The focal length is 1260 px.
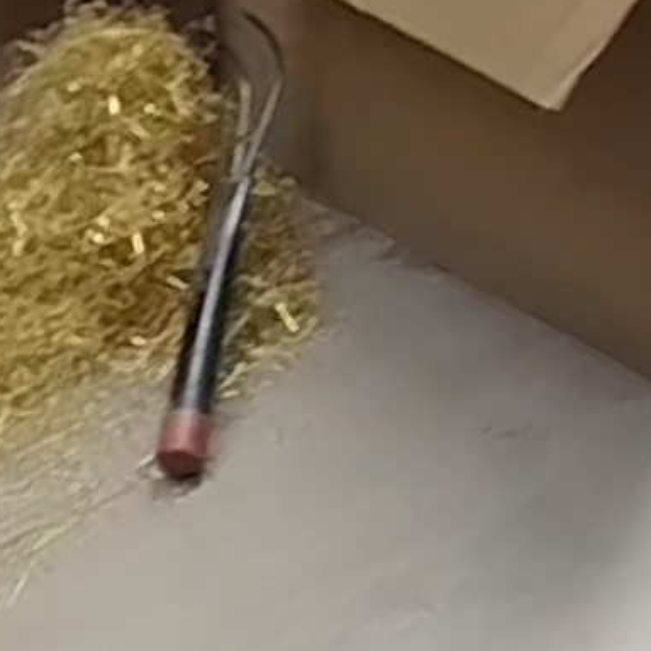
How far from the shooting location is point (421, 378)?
75.4cm

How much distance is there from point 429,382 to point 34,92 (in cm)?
31.4

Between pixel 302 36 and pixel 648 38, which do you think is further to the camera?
pixel 302 36

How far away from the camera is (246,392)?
75.5 cm

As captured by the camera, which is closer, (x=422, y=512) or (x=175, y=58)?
(x=422, y=512)

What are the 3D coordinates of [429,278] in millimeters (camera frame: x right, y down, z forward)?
(71, -31, 858)

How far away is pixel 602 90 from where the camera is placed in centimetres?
59.8

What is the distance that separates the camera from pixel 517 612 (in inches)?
23.00

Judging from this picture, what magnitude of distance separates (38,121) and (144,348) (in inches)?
6.35

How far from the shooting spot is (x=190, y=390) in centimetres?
70.2

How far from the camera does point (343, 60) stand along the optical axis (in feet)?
2.830

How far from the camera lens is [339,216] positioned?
0.938 m

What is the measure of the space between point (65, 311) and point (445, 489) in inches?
10.72

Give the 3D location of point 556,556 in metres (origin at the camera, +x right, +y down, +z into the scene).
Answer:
(0.114, 0.114, 0.611)

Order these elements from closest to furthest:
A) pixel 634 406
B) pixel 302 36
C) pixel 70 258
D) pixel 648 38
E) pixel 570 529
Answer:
pixel 648 38 → pixel 570 529 → pixel 634 406 → pixel 70 258 → pixel 302 36

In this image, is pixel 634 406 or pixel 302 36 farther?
pixel 302 36

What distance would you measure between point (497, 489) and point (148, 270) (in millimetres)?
284

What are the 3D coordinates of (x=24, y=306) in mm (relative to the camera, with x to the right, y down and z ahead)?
(-180, -11, 773)

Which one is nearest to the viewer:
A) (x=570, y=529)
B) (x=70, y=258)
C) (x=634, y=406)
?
(x=570, y=529)

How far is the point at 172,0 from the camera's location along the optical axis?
109.0 cm

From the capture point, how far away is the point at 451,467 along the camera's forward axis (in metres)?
0.674

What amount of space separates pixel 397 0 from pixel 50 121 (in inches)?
9.64

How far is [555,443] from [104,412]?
26.4 cm
